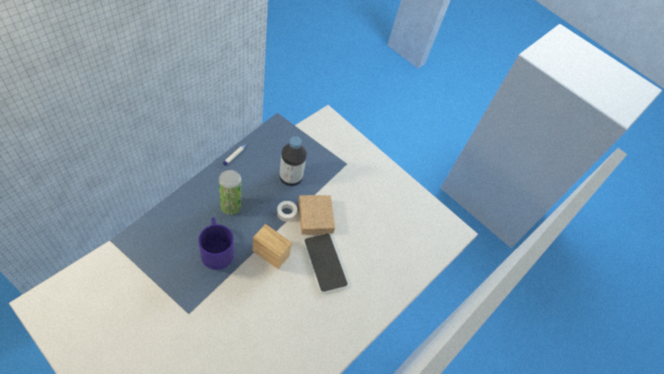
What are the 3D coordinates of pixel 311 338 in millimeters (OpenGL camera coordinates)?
(-47, -349, -1134)

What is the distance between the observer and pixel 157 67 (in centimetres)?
136.9

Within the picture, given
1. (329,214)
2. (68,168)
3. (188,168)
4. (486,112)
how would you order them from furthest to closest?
(486,112) → (188,168) → (68,168) → (329,214)

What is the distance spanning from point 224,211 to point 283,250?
215mm

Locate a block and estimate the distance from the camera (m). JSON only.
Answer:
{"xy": [271, 246], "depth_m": 1.165}

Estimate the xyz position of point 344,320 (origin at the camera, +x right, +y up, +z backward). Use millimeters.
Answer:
(31, -319, -1168)

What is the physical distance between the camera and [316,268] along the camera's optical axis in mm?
1224

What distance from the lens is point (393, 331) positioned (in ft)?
6.963

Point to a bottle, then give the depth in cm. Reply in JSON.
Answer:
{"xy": [293, 162], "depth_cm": 127.1}

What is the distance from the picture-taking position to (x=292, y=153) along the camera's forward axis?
126.0 centimetres

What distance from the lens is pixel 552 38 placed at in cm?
194.0

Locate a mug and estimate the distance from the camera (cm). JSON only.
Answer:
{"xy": [216, 244], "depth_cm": 122.4}

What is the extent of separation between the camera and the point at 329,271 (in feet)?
4.016

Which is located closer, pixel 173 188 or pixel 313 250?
pixel 313 250

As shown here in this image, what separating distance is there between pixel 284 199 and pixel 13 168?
2.262ft

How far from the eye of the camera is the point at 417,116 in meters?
2.871

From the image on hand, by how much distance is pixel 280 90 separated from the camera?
2.820 meters

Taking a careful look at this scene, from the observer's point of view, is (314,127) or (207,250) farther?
(314,127)

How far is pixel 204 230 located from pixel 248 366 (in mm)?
325

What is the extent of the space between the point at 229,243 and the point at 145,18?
0.599 meters
